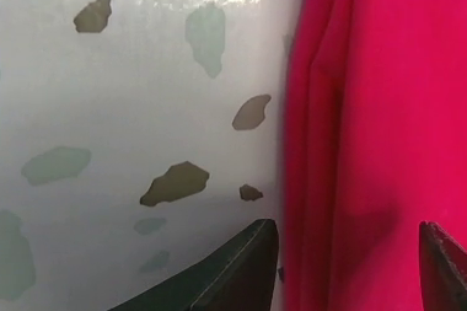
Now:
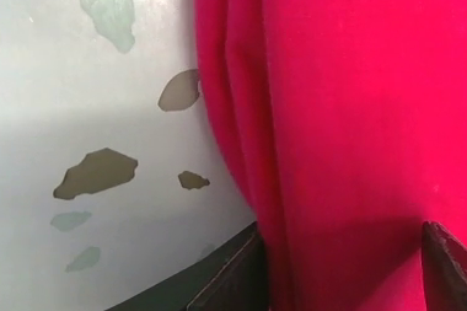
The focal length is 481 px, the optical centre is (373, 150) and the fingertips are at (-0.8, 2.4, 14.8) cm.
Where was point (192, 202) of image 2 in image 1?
[246, 212]
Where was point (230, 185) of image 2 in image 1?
[277, 198]
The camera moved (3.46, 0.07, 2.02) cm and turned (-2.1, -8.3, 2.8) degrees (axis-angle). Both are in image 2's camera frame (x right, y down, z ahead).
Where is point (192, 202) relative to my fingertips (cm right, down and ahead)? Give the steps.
In image 1: (246, 212)
Lens distortion: small
Without the rotation = (246, 212) rotated by (2.1, 8.3, -2.8) degrees = (321, 197)
Parallax in x = 321 − 192 = 129 px
Pixels from centre = 321 − 373 = -52 px
Depth = (focal length × move right − pixels from centre × move ahead) ÷ parallax = (481 × 3.46 − (-52) × 2.02) ÷ 129 = (1664.26 − (-105.04)) ÷ 129 = 1769.3 ÷ 129 = 13.7 cm
Right of the camera = (x − centre x) × depth ÷ focal length = (192 − 373) × 13.7 ÷ 481 = -5.2 cm
Down from the camera = (y − centre y) × depth ÷ focal length = (202 − 150) × 13.7 ÷ 481 = 1.5 cm
Offset = (right, down, depth) − fingertips = (-5.2, 1.5, 13.7) − (-0.8, 2.4, 14.8) = (-4.4, -0.9, -1.1) cm
Between the fingers? maybe
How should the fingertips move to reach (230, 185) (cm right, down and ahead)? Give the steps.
In image 1: (277, 198)
Lens distortion: small
Without the rotation = (277, 198) rotated by (2.1, 8.3, -2.8) degrees = (350, 182)
Parallax in x = 350 − 230 = 120 px
Pixels from centre = 350 − 373 = -23 px
Depth = (focal length × move right − pixels from centre × move ahead) ÷ parallax = (481 × 3.46 − (-23) × 2.02) ÷ 120 = (1664.26 − (-46.46)) ÷ 120 = 1710.72 ÷ 120 = 14.3 cm
Right of the camera = (x − centre x) × depth ÷ focal length = (230 − 373) × 14.3 ÷ 481 = -4.3 cm
Down from the camera = (y − centre y) × depth ÷ focal length = (185 − 150) × 14.3 ÷ 481 = 1.0 cm
Offset = (right, down, depth) − fingertips = (-4.3, 1.0, 14.3) − (-0.8, 2.4, 14.8) = (-3.5, -1.4, -0.5) cm
Between the fingers? maybe
